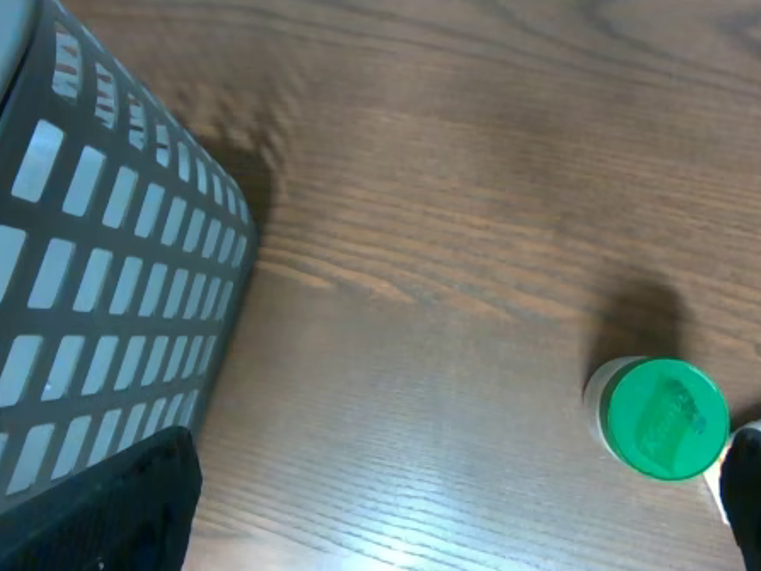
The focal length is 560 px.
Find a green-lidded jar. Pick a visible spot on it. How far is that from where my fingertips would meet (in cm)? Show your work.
Where the fingertips would meet: pixel (450, 460), depth ≈ 9.5 cm
Green-lidded jar: pixel (652, 401), depth ≈ 30.2 cm
Ahead = object depth - fingertip depth = 30.2 - 9.5 = 20.7 cm
Right of the fingertips ≈ 10.9 cm
Down from the fingertips ≈ 4.1 cm
Distance = √(ahead² + right² + down²) = √(20.7² + 10.9² + 4.1²) = 23.8 cm
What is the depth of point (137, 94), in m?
0.242
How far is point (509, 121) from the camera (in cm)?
42.1
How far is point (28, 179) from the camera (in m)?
0.177
